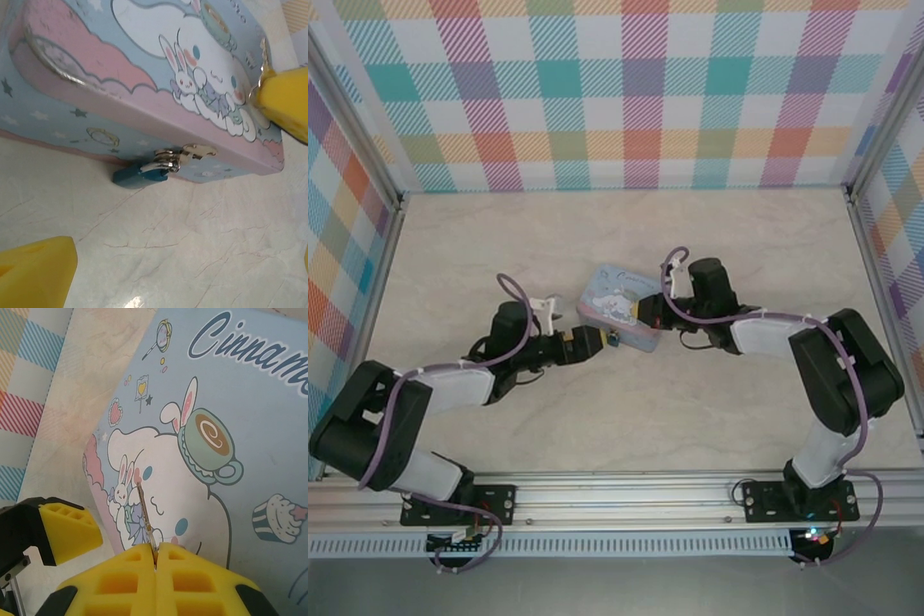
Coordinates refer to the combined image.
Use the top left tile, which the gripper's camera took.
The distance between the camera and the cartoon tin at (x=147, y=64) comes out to 0.098 m.
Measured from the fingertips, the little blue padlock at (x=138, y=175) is 0.066 m away.
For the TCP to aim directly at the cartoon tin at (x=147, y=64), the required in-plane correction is 0.017 m to the left and 0.061 m up.
